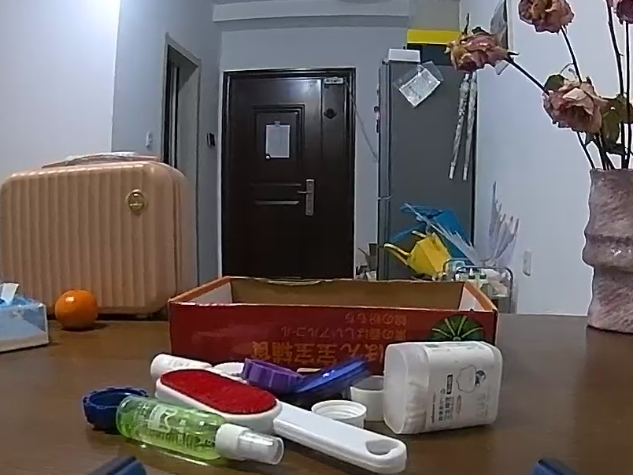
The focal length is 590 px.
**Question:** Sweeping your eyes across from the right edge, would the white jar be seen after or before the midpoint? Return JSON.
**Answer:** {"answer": "before"}

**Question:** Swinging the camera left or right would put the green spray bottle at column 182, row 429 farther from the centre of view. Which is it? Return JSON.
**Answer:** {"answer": "right"}

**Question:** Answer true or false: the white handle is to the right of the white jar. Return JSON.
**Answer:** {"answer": "false"}

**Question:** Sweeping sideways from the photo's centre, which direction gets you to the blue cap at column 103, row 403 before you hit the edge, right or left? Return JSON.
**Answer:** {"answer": "left"}

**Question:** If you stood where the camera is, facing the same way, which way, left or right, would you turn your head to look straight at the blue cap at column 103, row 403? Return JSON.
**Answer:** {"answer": "left"}

